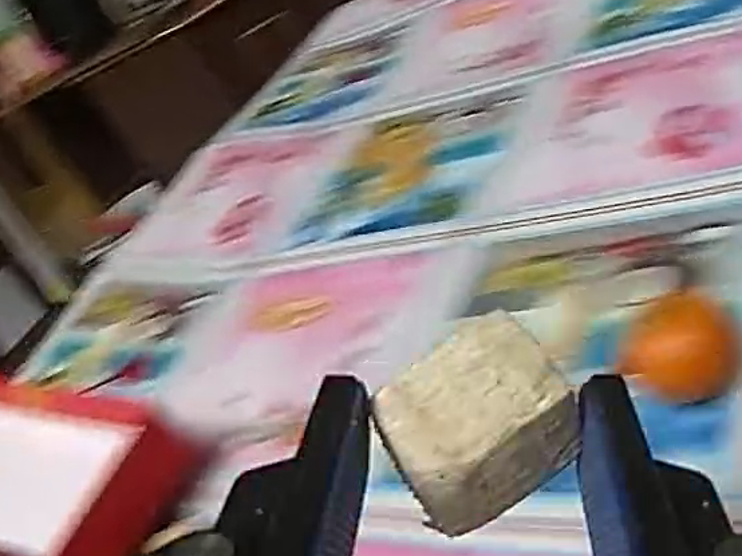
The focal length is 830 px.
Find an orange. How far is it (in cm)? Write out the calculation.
Location: (679, 350)
Opposite edges: (655, 393), (716, 299)
Span in the image = sqrt((716 - 655)^2 + (393 - 299)^2) = 112 px
Physical span: about 3.3 cm
Depth = focal length * physical span / span in the image = 830 * 3.3 / 112 = 24.5 cm
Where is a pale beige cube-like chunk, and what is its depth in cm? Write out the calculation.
Location: (478, 422)
Opposite edges: (404, 475), (553, 366)
Span in the image = sqrt((553 - 404)^2 + (475 - 366)^2) = 185 px
Physical span: about 2.6 cm
Depth = focal length * physical span / span in the image = 830 * 2.6 / 185 = 11.7 cm
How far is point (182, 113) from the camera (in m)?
1.710
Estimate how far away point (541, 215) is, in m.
0.364
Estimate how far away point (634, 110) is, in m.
0.400
